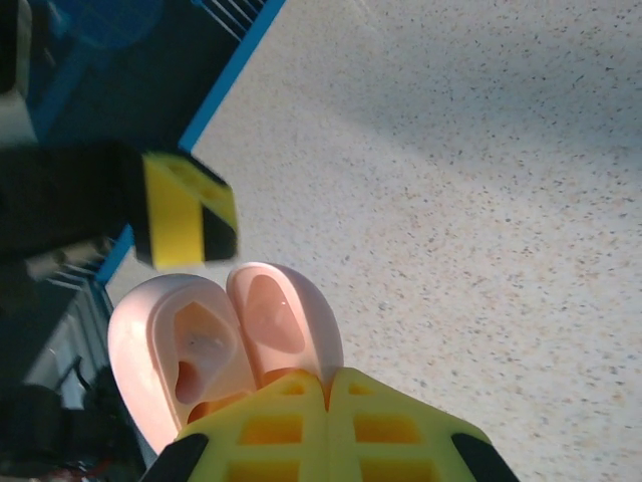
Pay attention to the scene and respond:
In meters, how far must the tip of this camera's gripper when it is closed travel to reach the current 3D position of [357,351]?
0.262

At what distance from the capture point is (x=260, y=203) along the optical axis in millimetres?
495

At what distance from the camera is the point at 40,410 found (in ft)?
1.424

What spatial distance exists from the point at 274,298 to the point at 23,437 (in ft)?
1.549

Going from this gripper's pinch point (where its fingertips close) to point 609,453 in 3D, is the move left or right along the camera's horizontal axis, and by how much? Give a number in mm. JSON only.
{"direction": "right", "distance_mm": 166}

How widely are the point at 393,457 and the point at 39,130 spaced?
2.324ft

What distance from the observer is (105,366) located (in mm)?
571

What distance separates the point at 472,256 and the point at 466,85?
16.9cm

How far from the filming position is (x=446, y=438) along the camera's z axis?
6.1 centimetres

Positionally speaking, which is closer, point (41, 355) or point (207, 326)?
point (207, 326)

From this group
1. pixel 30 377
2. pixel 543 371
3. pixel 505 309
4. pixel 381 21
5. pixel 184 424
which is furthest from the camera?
pixel 30 377

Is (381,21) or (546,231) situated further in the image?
(381,21)

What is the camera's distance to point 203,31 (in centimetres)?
64.6

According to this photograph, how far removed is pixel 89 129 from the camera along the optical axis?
0.617 metres

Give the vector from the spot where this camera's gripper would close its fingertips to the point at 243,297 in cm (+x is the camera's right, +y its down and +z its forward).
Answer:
(-2.3, -2.1, 1.2)

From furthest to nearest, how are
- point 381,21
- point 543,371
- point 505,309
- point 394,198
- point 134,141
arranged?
point 381,21 > point 394,198 > point 505,309 > point 543,371 > point 134,141

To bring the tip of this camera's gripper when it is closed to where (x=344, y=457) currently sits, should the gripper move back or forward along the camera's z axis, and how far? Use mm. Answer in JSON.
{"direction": "back", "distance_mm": 36}

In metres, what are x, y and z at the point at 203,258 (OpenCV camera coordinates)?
(-0.055, 0.006, 0.181)

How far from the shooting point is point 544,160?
304 mm

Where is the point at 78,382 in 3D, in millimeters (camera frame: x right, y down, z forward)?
(-388, 218, 618)

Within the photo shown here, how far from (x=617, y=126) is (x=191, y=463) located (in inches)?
13.56

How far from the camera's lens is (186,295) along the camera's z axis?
10.0 centimetres

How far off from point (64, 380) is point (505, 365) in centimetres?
69.5

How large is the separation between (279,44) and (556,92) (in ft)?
1.372

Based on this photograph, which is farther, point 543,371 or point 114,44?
point 114,44

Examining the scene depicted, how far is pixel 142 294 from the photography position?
9.8cm

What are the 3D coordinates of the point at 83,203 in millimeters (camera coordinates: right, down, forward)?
(-112, -20, 183)
